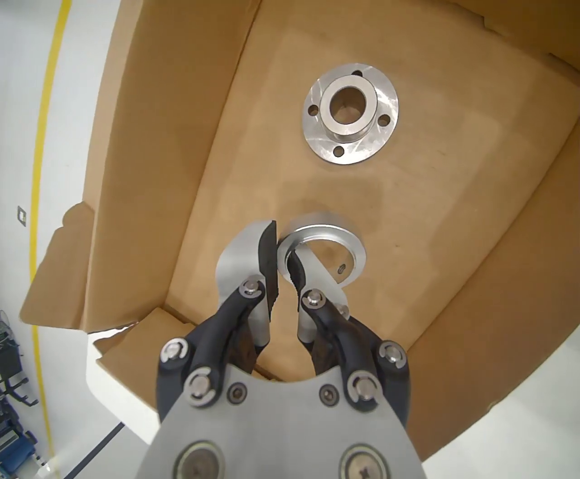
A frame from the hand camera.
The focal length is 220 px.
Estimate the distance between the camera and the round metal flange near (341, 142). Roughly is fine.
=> 13 cm.
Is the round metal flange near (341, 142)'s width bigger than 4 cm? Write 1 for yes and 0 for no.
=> 1
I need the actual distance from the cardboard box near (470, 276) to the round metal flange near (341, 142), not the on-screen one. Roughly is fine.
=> It's about 12 cm.
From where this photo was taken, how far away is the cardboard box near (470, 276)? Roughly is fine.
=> Somewhere near 13 cm.
